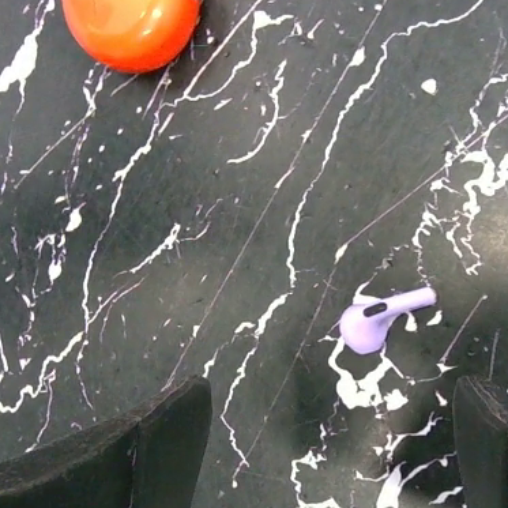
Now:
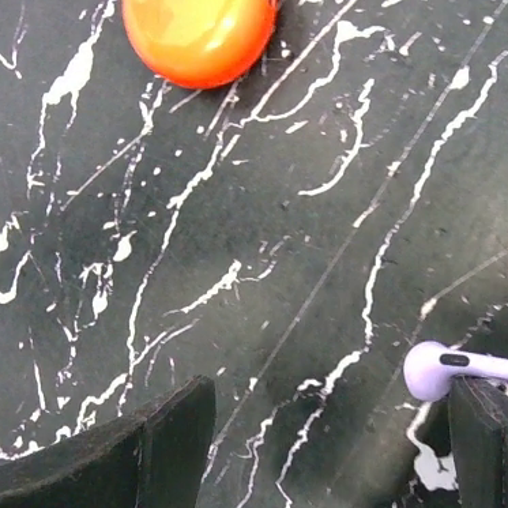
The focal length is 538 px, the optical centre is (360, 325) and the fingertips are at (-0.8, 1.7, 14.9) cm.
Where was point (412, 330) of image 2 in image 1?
[329, 273]
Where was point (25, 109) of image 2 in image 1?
out of view
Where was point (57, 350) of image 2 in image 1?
[17, 316]
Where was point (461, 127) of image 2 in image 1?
[360, 98]
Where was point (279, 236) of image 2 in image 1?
[213, 199]
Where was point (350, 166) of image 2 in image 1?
[270, 136]
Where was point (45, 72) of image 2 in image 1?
out of view
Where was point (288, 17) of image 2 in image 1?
[211, 8]
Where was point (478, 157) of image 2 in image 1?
[375, 122]
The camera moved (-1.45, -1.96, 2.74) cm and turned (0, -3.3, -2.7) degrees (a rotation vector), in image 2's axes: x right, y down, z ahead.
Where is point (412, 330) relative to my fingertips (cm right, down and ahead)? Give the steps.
In image 1: (329, 273)
Lens distortion: small
Without the rotation = (329, 273) rotated by (0, 3.3, 2.7) degrees = (362, 272)
Shift in y = 272 - 330 = -58 px
Pixels from centre = 272 - 325 = -53 px
Depth = (focal length · move down - pixels from centre · move ahead) / shift = (538 · (-1.96) - (-53) · 2.74) / (-58) = (-1054.48 - (-145.22)) / (-58) = -909.26 / (-58) = 15.7 cm
Right of the camera = (x - centre x) · depth / focal length = (412 - 360) · 15.7 / 538 = 1.5 cm
Down from the camera = (y - centre y) · depth / focal length = (330 - 325) · 15.7 / 538 = 0.1 cm
Offset = (right, down, depth) - fingertips = (1.5, 0.1, 15.7) - (-0.8, 1.7, 14.9) = (2.3, -1.6, 0.8) cm
Would closing now pinch that exact spot? no
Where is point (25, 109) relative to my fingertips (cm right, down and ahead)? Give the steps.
In image 1: out of view, so can't triangulate
Depth by eye ≈ 20.4 cm
Right of the camera ≈ -12.9 cm
Down from the camera ≈ -8.3 cm
Offset = (right, down, depth) - fingertips = (-12.9, -8.3, 20.4) - (-0.8, 1.7, 14.9) = (-12.1, -10.0, 5.5) cm
Would closing now pinch that exact spot? no
